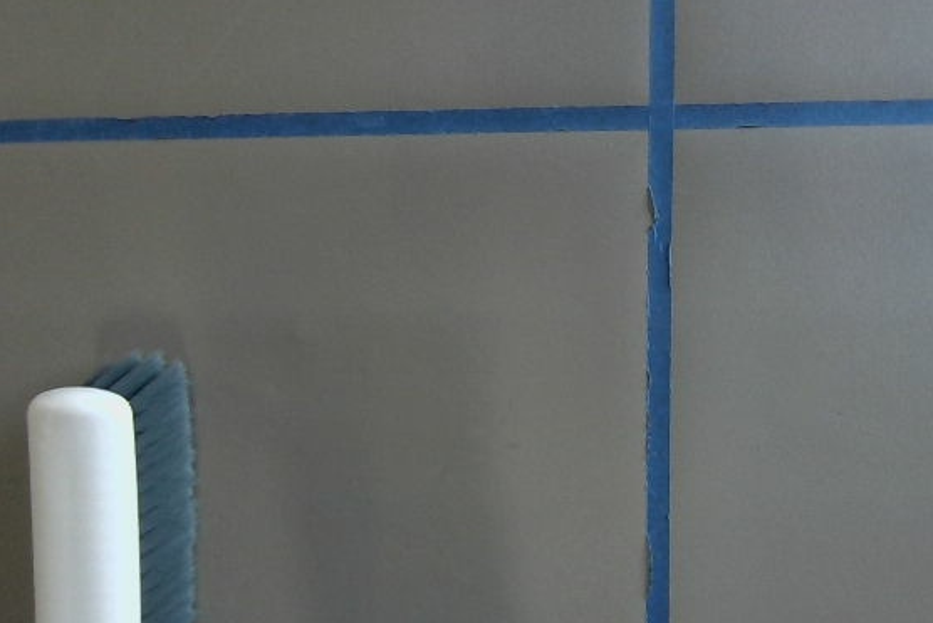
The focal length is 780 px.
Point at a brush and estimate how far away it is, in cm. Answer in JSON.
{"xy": [114, 514], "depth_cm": 28.9}
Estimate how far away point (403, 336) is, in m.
0.33
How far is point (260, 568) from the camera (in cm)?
34.5
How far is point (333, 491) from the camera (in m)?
0.34
